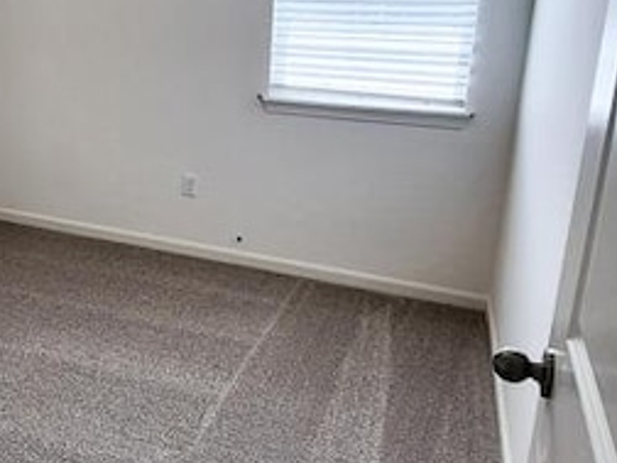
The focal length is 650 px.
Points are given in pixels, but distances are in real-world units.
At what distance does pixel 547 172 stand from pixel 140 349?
1.54m

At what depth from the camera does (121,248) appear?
3.45 m

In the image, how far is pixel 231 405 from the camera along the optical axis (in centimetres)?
231

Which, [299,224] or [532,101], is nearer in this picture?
[532,101]

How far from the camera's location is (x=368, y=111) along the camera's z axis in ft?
9.83

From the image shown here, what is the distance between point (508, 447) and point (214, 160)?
1.75 meters

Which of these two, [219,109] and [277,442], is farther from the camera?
[219,109]

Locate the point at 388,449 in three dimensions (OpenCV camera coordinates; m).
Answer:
(0.21, 0.66, 2.23)

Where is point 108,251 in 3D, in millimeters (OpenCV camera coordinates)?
(-1086, 112, 3401)

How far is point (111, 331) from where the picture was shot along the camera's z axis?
263cm

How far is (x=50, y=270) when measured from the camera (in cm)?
308

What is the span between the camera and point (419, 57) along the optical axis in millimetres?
2916

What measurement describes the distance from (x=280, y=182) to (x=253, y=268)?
474 millimetres

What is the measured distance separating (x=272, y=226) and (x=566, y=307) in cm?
235

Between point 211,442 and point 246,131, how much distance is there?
155cm

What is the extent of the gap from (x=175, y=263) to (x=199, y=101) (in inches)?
33.3

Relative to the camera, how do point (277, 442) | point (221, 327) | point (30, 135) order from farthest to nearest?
1. point (30, 135)
2. point (221, 327)
3. point (277, 442)

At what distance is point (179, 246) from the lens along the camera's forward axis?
3.44 metres

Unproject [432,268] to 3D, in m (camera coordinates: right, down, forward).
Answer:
(0.51, 0.15, 3.20)

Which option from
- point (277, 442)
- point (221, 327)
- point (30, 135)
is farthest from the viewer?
point (30, 135)

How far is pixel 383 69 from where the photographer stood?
298 cm

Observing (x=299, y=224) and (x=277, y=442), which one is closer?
(x=277, y=442)

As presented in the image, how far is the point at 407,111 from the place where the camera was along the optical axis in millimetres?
2959
